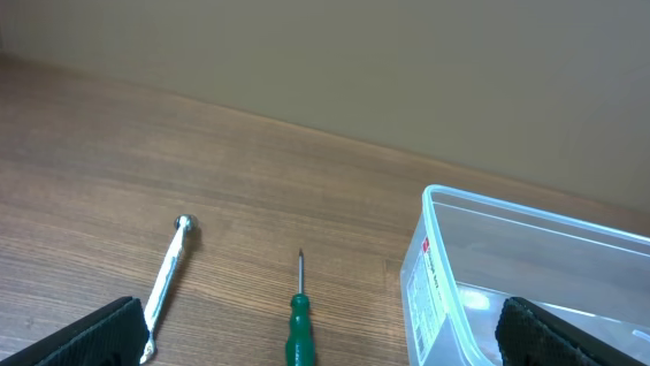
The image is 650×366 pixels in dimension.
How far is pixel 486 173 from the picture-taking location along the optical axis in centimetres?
63.1

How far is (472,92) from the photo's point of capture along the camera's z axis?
0.57 meters

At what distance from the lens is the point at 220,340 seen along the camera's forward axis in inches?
10.48

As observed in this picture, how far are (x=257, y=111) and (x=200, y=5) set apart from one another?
0.562 feet

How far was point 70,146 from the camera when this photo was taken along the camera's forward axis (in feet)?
1.37

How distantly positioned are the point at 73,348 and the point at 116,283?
9.74 inches

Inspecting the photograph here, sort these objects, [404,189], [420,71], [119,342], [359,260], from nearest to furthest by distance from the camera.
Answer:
[119,342]
[359,260]
[404,189]
[420,71]

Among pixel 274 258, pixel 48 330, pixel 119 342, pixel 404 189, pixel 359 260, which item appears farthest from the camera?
pixel 404 189

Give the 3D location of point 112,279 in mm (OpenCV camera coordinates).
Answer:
(-165, 74, 288)

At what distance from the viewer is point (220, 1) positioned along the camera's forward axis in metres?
0.53

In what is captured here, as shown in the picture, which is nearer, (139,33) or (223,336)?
(223,336)

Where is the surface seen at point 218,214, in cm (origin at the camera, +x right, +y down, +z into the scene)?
(-10.9, 3.2, 38.1)

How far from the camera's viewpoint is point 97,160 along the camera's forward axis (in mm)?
407

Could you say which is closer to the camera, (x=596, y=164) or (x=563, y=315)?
(x=563, y=315)

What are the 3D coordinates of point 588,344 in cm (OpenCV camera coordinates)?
(4.8, 2.9, 6.7)

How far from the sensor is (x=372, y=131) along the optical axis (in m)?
0.61

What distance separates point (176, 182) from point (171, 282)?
0.14 metres

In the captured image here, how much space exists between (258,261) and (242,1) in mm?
383

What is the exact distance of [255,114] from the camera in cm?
60.9

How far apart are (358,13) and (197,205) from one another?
346 mm

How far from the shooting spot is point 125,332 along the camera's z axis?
87 mm

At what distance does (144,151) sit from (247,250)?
19.9 centimetres

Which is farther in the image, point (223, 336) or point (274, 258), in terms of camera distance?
point (274, 258)
